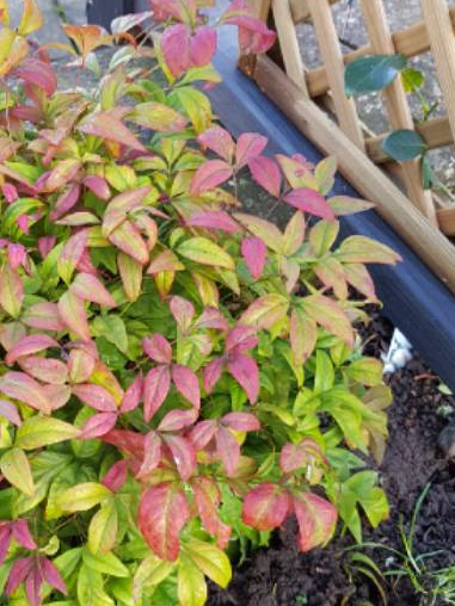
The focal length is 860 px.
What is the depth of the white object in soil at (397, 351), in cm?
214.3
